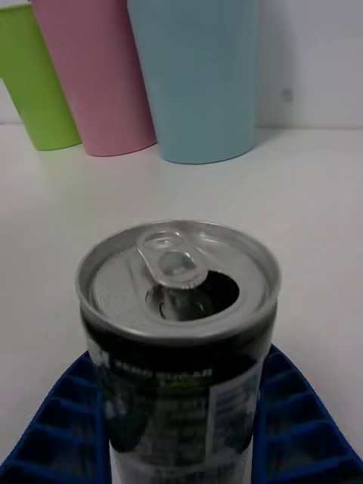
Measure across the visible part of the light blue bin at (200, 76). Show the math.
True size ≈ 14.3 cm
Edges: (145, 81), (255, 81)
Size in the image = 255 - 145 = 110 px
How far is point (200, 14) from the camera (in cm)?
31.4
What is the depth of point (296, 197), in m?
0.30
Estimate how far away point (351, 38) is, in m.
0.38
